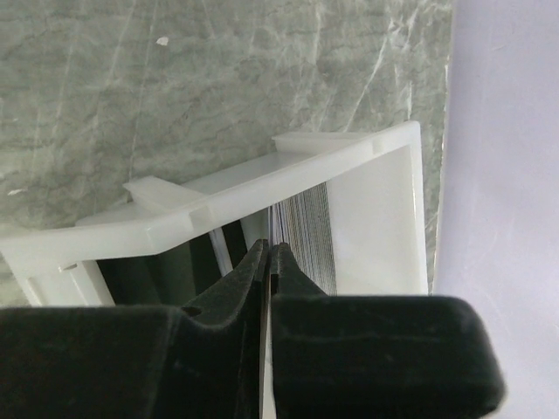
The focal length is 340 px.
Checking: how far is the spot at (73,278) from the spot at (369,37) (cm)? No need to be exact. Answer in a sentence. The distance from the spot at (73,278) to the spot at (369,37) is 24 centimetres.
What is the depth separation between the spot at (104,325) and the spot at (531,153), the farther of the two (cm)? No need to be exact. Answer in a sentence. The extra depth of the spot at (531,153) over the spot at (104,325) is 30 centimetres.
Which lies at the greater depth: the spot at (44,77) or the spot at (369,37)? Answer in a sentence. Of the spot at (44,77) and the spot at (369,37), the one sitting further away is the spot at (369,37).
Estimate depth: the spot at (308,44). I need it in cm. No need to be exact. Answer in a sentence. The spot at (308,44) lies at roughly 22 centimetres from the camera.
What's the depth of the spot at (334,72) in this frame (cm)? No need to be exact. Answer in a sentence. Along the camera's viewing axis, the spot at (334,72) is 24 centimetres out.
